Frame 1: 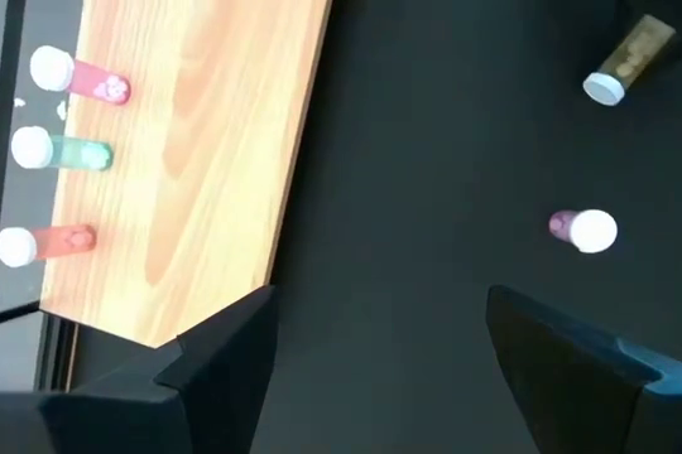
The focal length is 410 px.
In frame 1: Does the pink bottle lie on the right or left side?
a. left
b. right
a. left
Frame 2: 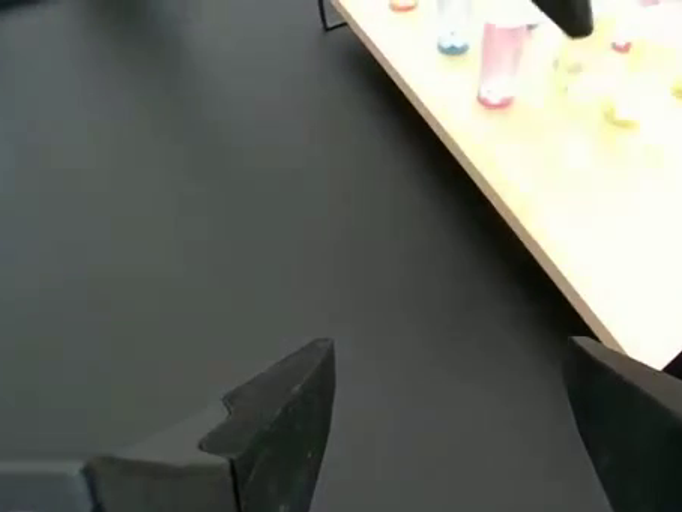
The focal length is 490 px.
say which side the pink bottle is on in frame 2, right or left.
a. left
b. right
b. right
